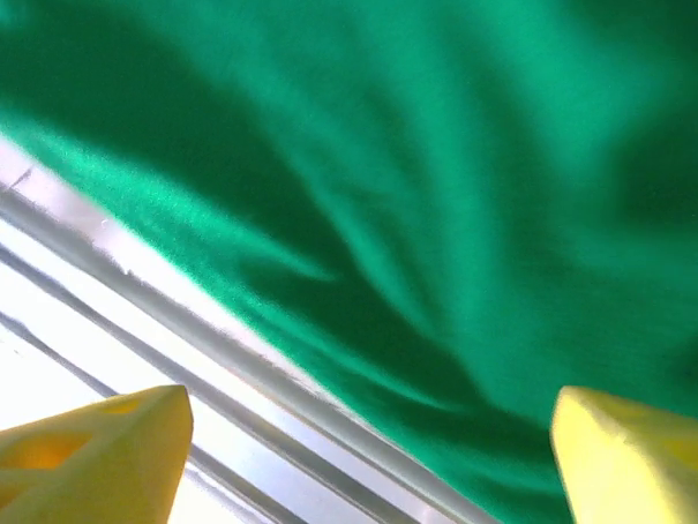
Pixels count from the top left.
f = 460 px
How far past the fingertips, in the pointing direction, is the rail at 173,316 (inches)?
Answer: 2.1 in
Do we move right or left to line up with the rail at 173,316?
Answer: Left
